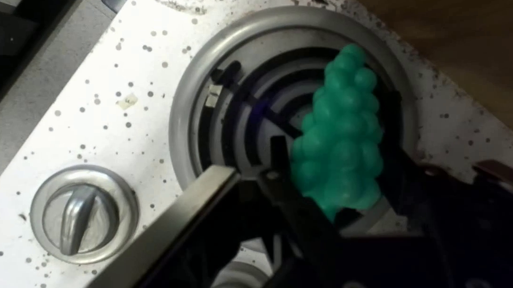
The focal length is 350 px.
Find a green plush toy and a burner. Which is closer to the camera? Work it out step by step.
Green plush toy: at (337, 158), depth: about 14.4 cm
Burner: at (252, 77), depth: about 18.2 cm
Depths: 14.4 < 18.2
Closer to the camera: green plush toy
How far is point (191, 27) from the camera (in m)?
0.187
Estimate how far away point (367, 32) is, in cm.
18.6
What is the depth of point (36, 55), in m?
0.719
